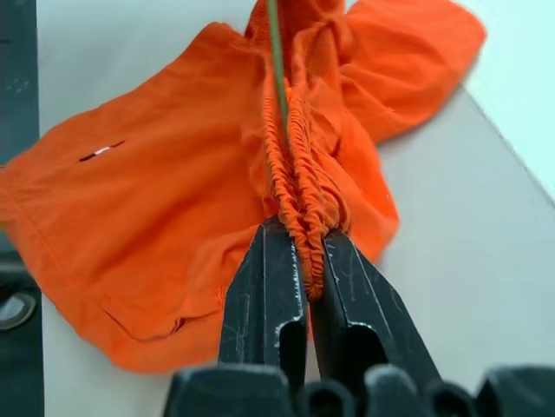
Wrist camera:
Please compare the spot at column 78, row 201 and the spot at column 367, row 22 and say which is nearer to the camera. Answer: The spot at column 78, row 201
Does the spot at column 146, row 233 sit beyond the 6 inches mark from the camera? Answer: Yes
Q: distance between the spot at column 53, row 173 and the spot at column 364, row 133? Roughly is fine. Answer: 8 inches
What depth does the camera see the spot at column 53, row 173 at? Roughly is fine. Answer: 9 inches
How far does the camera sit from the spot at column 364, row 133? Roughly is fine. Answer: 9 inches
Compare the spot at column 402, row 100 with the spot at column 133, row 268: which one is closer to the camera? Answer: The spot at column 133, row 268
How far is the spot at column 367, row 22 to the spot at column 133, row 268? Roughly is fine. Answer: 10 inches
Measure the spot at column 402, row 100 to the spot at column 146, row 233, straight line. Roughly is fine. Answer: 8 inches
